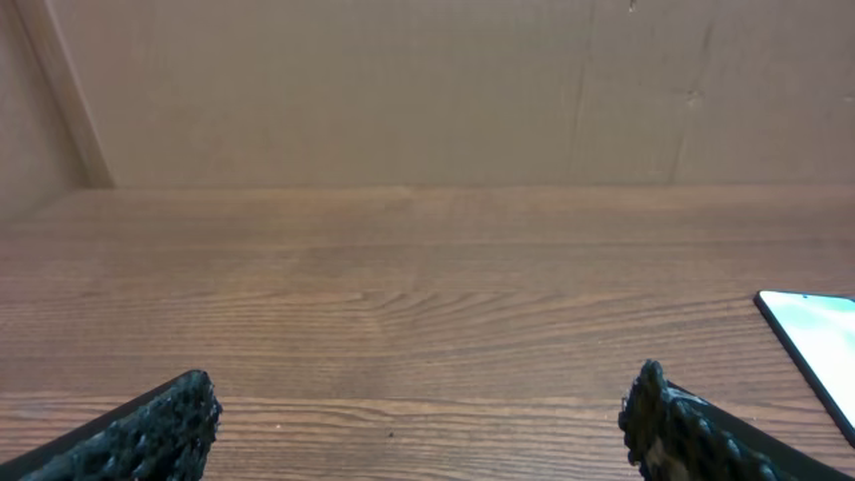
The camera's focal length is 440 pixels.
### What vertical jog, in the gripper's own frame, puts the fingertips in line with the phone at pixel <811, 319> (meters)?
Down by 0.137 meters.

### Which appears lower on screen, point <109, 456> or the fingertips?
Point <109, 456>.

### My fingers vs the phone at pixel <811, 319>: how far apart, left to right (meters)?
Right by 0.309 meters.

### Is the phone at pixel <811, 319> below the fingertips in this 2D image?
No.

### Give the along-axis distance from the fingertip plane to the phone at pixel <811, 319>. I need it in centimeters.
About 21.3 centimeters.

